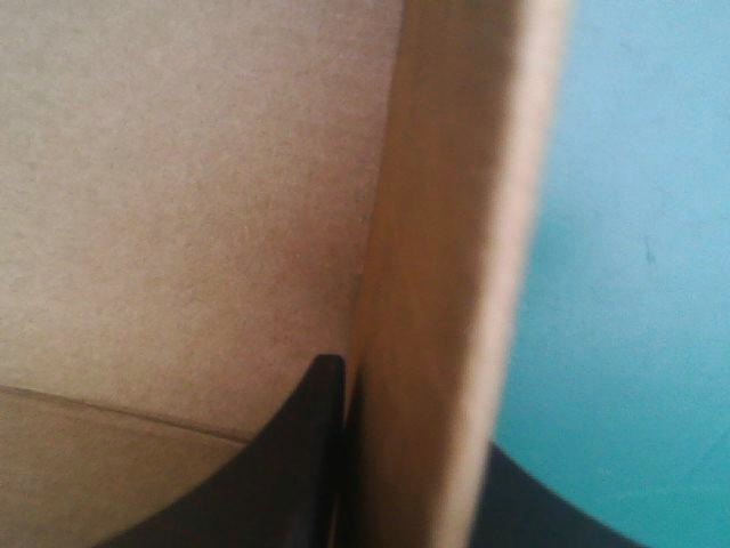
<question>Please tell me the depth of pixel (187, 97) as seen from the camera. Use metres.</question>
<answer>~0.136 metres</answer>
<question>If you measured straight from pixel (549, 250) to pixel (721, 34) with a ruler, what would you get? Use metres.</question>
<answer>~0.061 metres</answer>
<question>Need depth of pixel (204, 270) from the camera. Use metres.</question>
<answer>~0.148 metres</answer>
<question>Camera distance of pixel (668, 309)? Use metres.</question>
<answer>~0.146 metres</answer>
